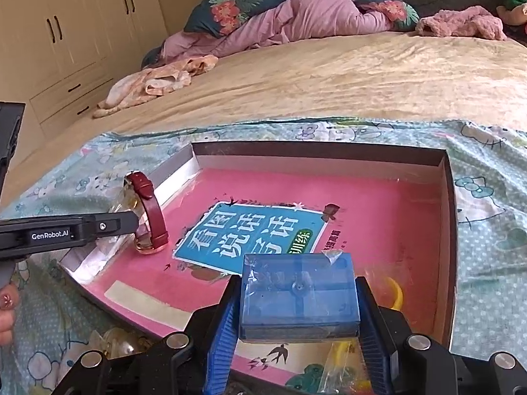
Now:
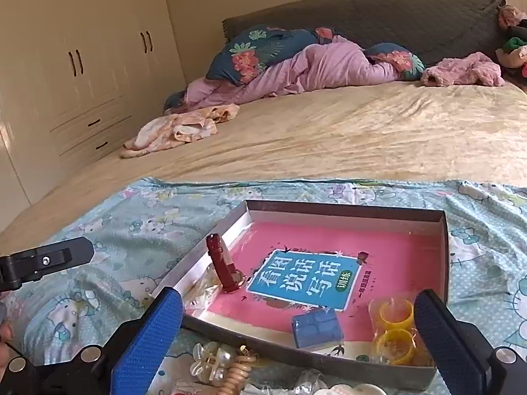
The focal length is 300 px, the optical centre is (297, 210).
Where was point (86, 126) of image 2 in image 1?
[66, 92]
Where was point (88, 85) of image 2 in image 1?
[68, 50]
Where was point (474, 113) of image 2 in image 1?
[475, 60]
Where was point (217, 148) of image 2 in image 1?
[186, 97]
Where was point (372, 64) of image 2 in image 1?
[363, 12]
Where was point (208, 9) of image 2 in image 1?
out of view
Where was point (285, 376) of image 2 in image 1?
hidden
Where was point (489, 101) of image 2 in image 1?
[491, 52]
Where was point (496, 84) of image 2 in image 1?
[497, 38]
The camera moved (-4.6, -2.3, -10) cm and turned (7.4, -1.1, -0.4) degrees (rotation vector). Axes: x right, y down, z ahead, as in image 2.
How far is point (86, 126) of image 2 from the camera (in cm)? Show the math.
In image 1: (66, 92)
Lens distortion: too large to triangulate
Estimated depth ≈ 186.6 cm
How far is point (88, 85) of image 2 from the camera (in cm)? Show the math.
In image 1: (68, 50)
Lens distortion: too large to triangulate
Estimated depth ≈ 180.1 cm
